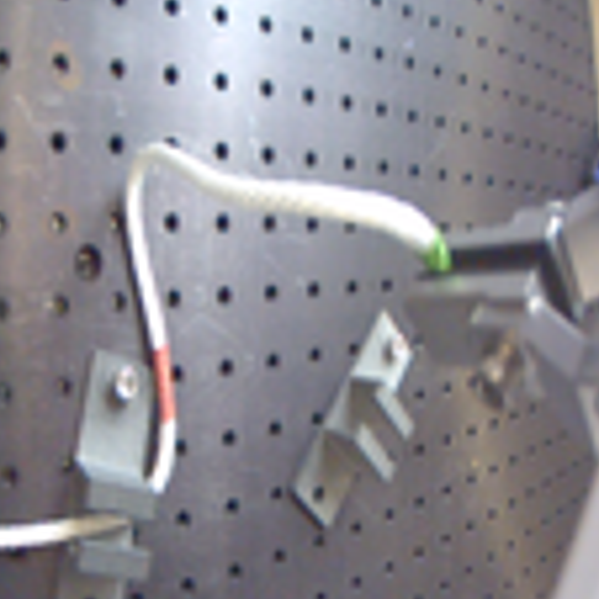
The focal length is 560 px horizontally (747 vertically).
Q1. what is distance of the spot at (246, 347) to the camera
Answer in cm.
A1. 26 cm

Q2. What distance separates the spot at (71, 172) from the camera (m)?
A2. 0.21 m

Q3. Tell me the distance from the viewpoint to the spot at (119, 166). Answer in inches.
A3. 9 in

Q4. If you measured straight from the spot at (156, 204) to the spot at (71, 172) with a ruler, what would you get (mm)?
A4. 39 mm

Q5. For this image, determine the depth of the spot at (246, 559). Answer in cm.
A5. 26 cm

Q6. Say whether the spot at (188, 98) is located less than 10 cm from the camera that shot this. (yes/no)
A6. No

